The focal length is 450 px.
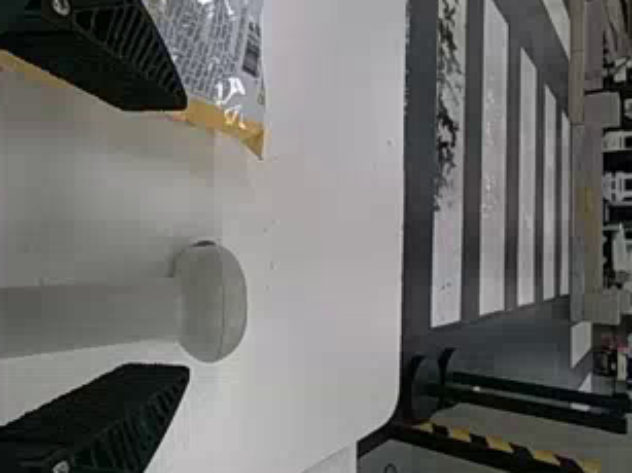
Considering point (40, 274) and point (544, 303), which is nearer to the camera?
point (40, 274)

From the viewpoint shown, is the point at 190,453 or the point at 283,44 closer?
the point at 190,453

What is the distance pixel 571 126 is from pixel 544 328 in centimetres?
290.6

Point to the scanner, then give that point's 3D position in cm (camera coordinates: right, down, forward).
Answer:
[206, 303], at (-5.6, 3.5, 23.9)

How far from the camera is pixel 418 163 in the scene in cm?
220.5

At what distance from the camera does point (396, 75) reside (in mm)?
524

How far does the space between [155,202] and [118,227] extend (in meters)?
0.029

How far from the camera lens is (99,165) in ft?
0.869

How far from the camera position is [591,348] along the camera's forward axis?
301.76 inches

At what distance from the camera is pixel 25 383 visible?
0.236 metres

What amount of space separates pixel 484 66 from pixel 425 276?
166.9 cm

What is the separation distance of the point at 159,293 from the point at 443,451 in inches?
50.55

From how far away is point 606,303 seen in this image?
18.014 feet

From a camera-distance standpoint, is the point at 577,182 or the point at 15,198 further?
the point at 577,182

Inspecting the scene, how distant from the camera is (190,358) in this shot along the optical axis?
31.1cm

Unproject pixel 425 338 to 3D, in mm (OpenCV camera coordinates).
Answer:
(564, 524, 2261)

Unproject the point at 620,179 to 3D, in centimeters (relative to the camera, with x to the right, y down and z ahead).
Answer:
(542.8, -101.2, 748.8)

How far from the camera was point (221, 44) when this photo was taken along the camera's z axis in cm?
26.4
